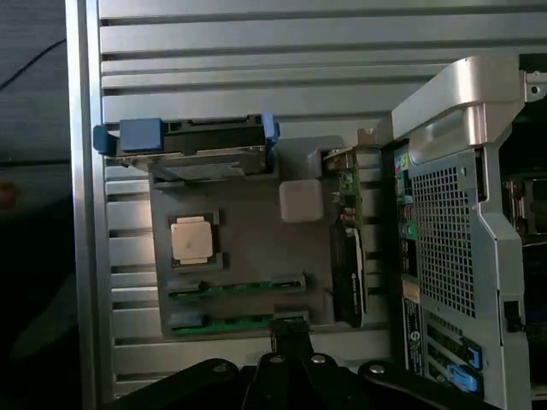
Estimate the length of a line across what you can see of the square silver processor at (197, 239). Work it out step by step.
True span ≈ 4.2 cm
Edges: (172, 241), (212, 239)
Span in the image = √((212 − 172)² + (241 − 239)²) = 40 px
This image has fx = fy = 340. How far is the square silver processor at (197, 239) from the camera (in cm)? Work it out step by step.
Distance from the camera = focal length × true span ÷ span in the image = 340 × 4.2 ÷ 40 = 35.7 cm
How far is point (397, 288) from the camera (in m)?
0.363
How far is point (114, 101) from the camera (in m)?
0.377
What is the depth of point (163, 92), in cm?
37.9
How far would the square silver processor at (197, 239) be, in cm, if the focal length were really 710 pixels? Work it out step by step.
Distance from the camera = focal length × true span ÷ span in the image = 710 × 4.2 ÷ 40 = 74.5 cm
